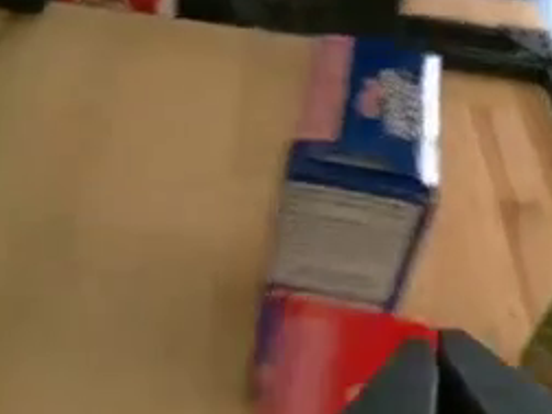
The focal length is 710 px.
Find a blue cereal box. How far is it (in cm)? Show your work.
Position in the image: (362, 165)
Edge pixels: (291, 156), (437, 184)
Span in pixels = √((437 - 291)² + (184 - 156)²) = 149 px
Actual span ≈ 4.0 cm
Distance from the camera = focal length × actual span / span in pixels = 710 × 4.0 / 149 = 19.1 cm
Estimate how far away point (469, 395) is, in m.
0.081
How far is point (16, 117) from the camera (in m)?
0.352
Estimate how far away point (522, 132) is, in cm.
71.7
